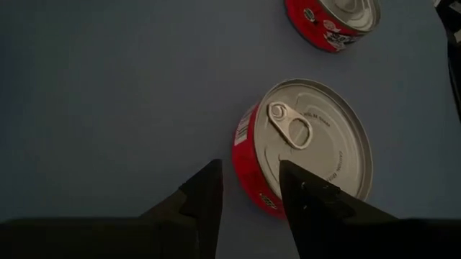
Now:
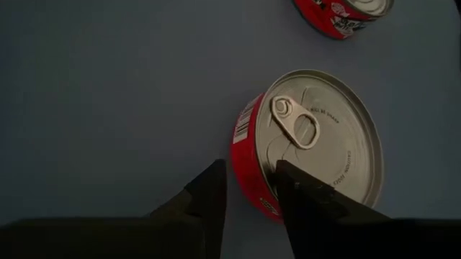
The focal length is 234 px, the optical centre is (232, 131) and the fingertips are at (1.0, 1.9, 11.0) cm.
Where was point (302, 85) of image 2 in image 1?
[296, 93]
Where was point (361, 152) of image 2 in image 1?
[352, 153]
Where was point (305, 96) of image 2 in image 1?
[299, 102]
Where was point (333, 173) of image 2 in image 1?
[325, 171]
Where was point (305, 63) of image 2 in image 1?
[298, 71]
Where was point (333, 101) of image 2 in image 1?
[324, 107]
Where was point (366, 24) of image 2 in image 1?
[356, 38]
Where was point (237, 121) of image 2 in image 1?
[238, 125]
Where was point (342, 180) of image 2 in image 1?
[334, 177]
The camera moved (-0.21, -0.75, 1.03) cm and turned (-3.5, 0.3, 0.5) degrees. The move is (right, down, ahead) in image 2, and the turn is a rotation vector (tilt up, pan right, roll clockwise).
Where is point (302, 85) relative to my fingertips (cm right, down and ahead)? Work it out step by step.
In image 1: (296, 93)
Lens distortion: small
Without the rotation = (296, 93) rotated by (3.5, -0.3, -0.5) degrees = (295, 78)
Disparity in x = 295 - 302 = -7 px, too small to triangulate
Estimated depth: about 13.1 cm
Right of the camera = (x - centre x) * depth / focal length = (302 - 232) * 13.1 / 234 = 3.9 cm
Down from the camera = (y - centre y) * depth / focal length = (85 - 131) * 13.1 / 234 = -2.6 cm
From the fingertips = (right, down, depth) - fingertips = (3.9, -2.6, 13.1) - (1.0, 1.9, 11.0) = (2.9, -4.5, 2.1) cm
Between the fingers? no
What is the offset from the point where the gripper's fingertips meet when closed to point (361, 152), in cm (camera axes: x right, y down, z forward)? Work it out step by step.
In image 1: (352, 153)
Lens distortion: small
Without the rotation = (352, 153) rotated by (3.5, -0.3, -0.5) degrees = (350, 138)
Disparity in y = 138 - 152 = -14 px
Pixels from centre = 138 - 131 = 7 px
Depth = (focal length * move down - pixels from centre * move ahead) / disparity = (234 * (-0.75) - 7 * 1.03) / (-14) = (-175.5 - 7.21) / (-14) = -182.71 / (-14) = 13.1 cm
Right of the camera = (x - centre x) * depth / focal length = (361 - 232) * 13.1 / 234 = 7.2 cm
Down from the camera = (y - centre y) * depth / focal length = (152 - 131) * 13.1 / 234 = 1.2 cm
From the fingertips = (right, down, depth) - fingertips = (7.2, 1.2, 13.1) - (1.0, 1.9, 11.0) = (6.2, -0.7, 2.1) cm
Between the fingers? no
